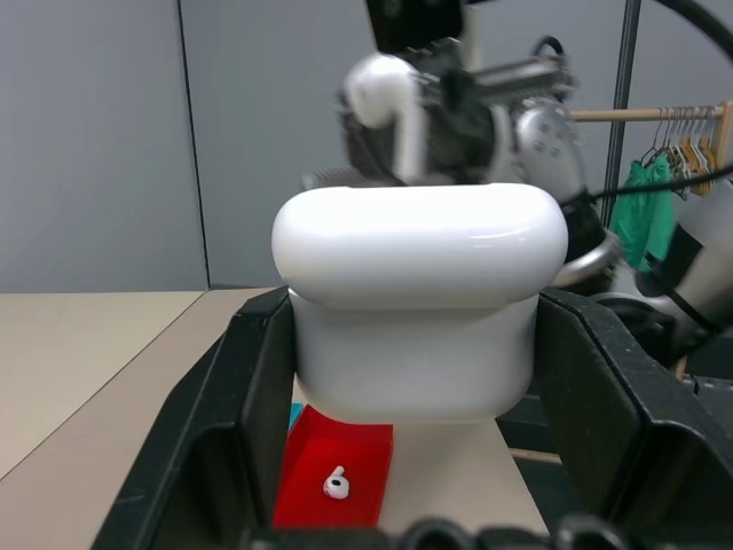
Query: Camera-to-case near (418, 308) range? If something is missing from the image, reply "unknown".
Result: 8.3 centimeters
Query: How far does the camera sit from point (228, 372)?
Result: 6.7 centimeters
